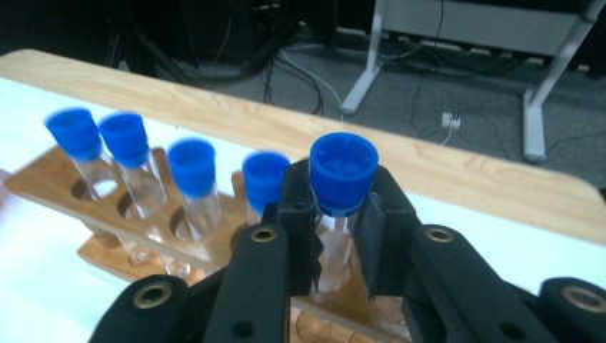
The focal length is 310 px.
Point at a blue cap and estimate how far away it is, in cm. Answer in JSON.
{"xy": [343, 153], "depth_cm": 8.1}
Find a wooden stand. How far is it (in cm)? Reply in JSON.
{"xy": [47, 182], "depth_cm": 15.4}
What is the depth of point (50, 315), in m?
0.192
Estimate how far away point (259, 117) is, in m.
0.367
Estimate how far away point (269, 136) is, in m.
0.343
